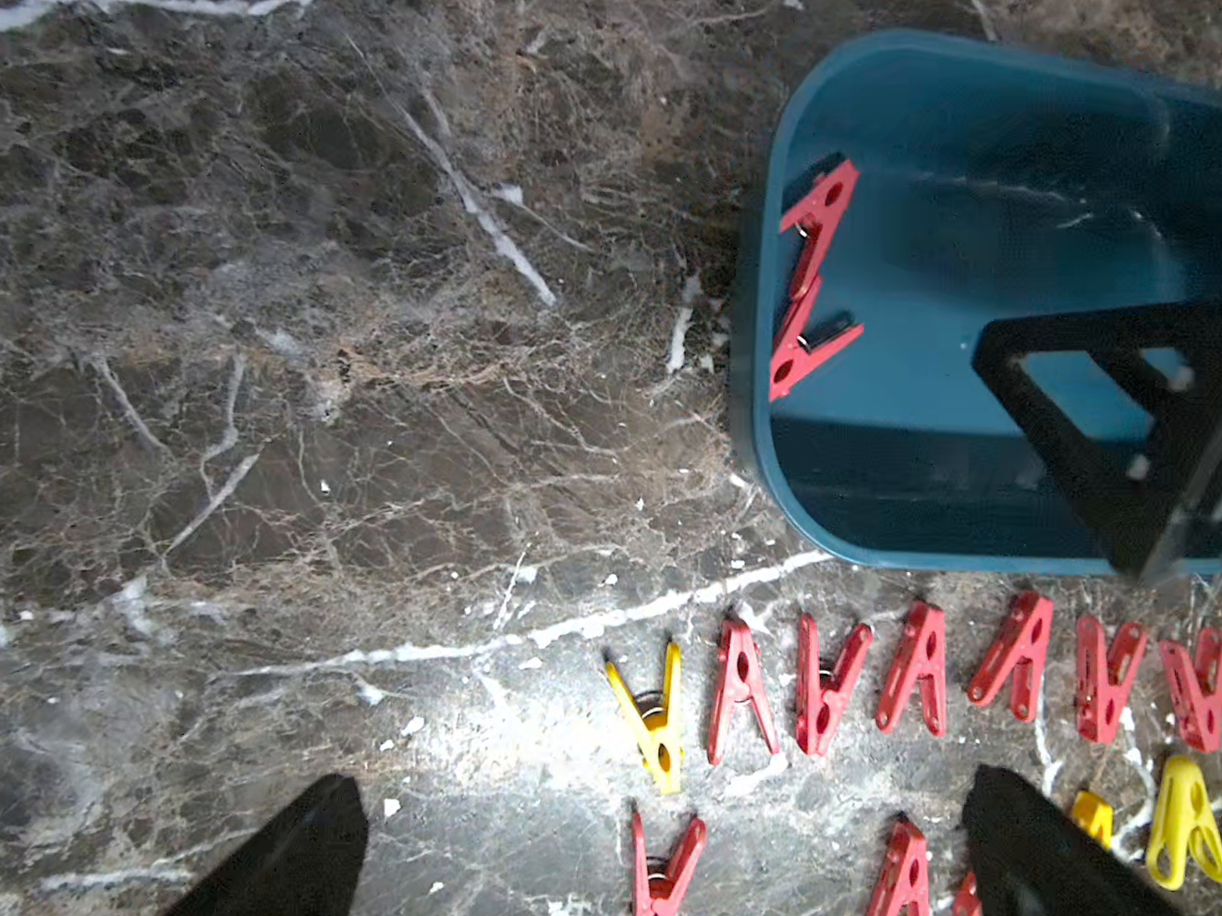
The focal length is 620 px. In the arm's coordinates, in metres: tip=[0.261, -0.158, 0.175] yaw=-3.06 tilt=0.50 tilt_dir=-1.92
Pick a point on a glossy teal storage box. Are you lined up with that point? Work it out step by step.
Glossy teal storage box: at (1063, 186)
Spot straight below the gripper: (568, 570)
Offset right in the picture ≈ 0.222 m
Offset up in the picture ≈ 0.156 m
Picture right, in the arm's axes = (cos(yaw), sin(yaw)) = (cos(-3.06), sin(-3.06)) = (-0.997, -0.082)
Picture up, in the arm's axes = (-sin(yaw), cos(yaw)) = (0.082, -0.997)
Move = offset right · picture right + offset up · picture up = 0.222 · (-0.997, -0.082) + 0.156 · (0.082, -0.997) = (-0.209, -0.174) m
Target = tip + move = (0.261, -0.158) + (-0.209, -0.174) = (0.052, -0.332) m
Length of the move = √((-0.209)² + (-0.174)²) = 0.272 m
Lined up (within 0.02 m)? 0.272 ≥ 0.02, so no
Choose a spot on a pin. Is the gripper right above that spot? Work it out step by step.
Pin: at (656, 725)
Spot straight below the gripper: (568, 570)
Offset right in the picture ≈ 0.035 m
Offset up in the picture ≈ -0.059 m
Picture right, in the arm's axes = (cos(yaw), sin(yaw)) = (cos(-3.06), sin(-3.06)) = (-0.997, -0.082)
Picture up, in the arm's axes = (-sin(yaw), cos(yaw)) = (0.082, -0.997)
Move = offset right · picture right + offset up · picture up = 0.035 · (-0.997, -0.082) + (-0.059) · (0.082, -0.997) = (-0.040, 0.056) m
Target = tip + move = (0.261, -0.158) + (-0.040, 0.056) = (0.221, -0.102) m
Length of the move = √((-0.040)² + 0.056²) = 0.069 m
Lined up (within 0.02 m)? 0.069 ≥ 0.02, so no
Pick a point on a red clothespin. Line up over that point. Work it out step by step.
Red clothespin: at (823, 698)
Spot straight below the gripper: (568, 570)
Offset right in the picture ≈ 0.107 m
Offset up in the picture ≈ -0.054 m
Picture right, in the arm's axes = (cos(yaw), sin(yaw)) = (cos(-3.06), sin(-3.06)) = (-0.997, -0.082)
Picture up, in the arm's axes = (-sin(yaw), cos(yaw)) = (0.082, -0.997)
Move = offset right · picture right + offset up · picture up = 0.107 · (-0.997, -0.082) + (-0.054) · (0.082, -0.997) = (-0.111, 0.045) m
Target = tip + move = (0.261, -0.158) + (-0.111, 0.045) = (0.150, -0.113) m
Length of the move = √((-0.111)² + 0.045²) = 0.120 m
Lined up to begin with (within 0.02 m)? 0.120 ≥ 0.02, so no
